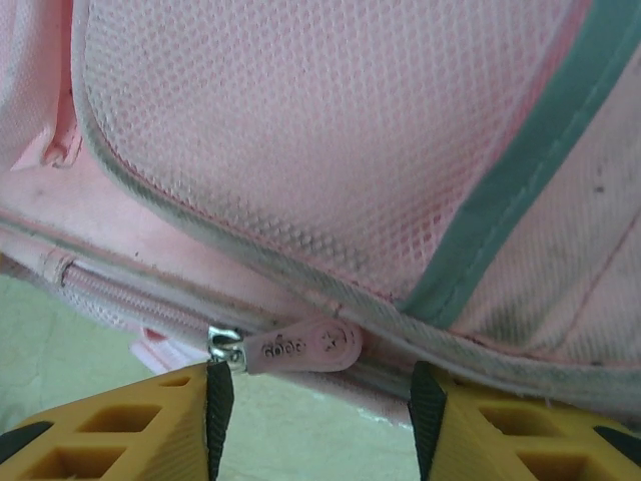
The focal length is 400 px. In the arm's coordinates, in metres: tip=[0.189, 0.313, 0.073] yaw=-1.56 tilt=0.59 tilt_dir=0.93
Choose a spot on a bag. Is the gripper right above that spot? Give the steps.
Bag: at (300, 129)
Spot straight below the gripper: (321, 380)
Offset right in the picture ≈ 0.003 m
Offset up in the picture ≈ 0.056 m
Picture right, in the arm's axes = (cos(yaw), sin(yaw)) = (cos(-1.56), sin(-1.56)) = (0.011, -1.000)
Picture up, in the arm's axes = (-sin(yaw), cos(yaw)) = (1.000, 0.011)
Move = offset right × picture right + offset up × picture up = 0.003 × (0.011, -1.000) + 0.056 × (1.000, 0.011) = (0.056, -0.002) m
Goal = tip + move = (0.189, 0.313) + (0.056, -0.002) = (0.245, 0.311) m
Distance to move = √(0.056² + (-0.002)²) = 0.056 m
Lined up (within 0.02 m)? 0.056 ≥ 0.02, so no
